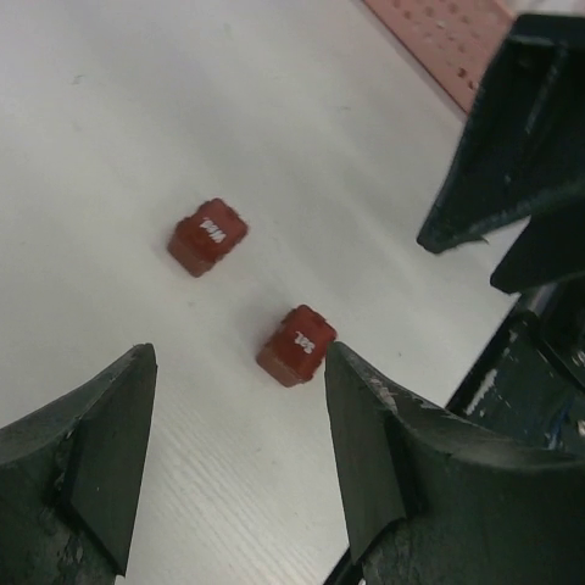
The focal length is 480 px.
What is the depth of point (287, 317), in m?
0.26
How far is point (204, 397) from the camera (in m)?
0.24
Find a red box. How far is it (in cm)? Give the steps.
Position in the image: (291, 356)
Edge pixels: (275, 378), (321, 316)
Span in the image = √((321 - 275)² + (378 - 316)²) = 77 px
Real span ≈ 4.2 cm
Depth = focal length · real span / span in the image = 480 · 4.2 / 77 = 26.2 cm
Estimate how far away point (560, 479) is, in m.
0.04
